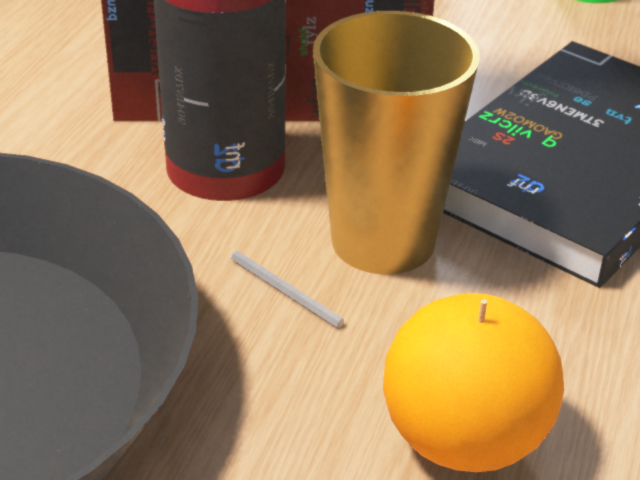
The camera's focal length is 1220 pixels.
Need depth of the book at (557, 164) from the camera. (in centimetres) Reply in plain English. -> Approximately 64.5 cm.
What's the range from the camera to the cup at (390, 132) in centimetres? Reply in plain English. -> I'd estimate 54.0 cm.
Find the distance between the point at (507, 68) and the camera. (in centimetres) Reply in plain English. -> It's roughly 76.0 cm from the lens.
